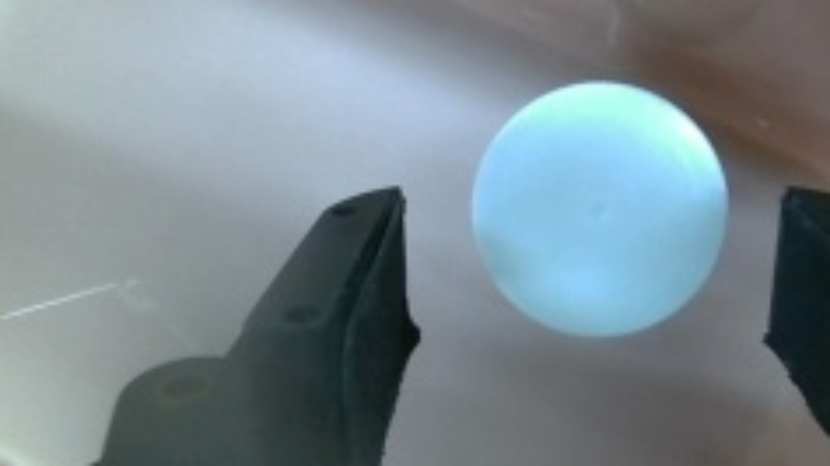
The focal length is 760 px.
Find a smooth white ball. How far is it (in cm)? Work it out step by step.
Pixel: (600, 183)
Edge pixels: (474, 208), (726, 208)
Apparent span = 726 − 474 = 252 px
Actual span ≈ 4.0 cm
Distance = focal length × actual span ÷ apparent span = 760 × 4.0 ÷ 252 = 12.1 cm
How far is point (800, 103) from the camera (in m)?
0.170
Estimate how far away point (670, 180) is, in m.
0.121
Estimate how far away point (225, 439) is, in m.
0.060
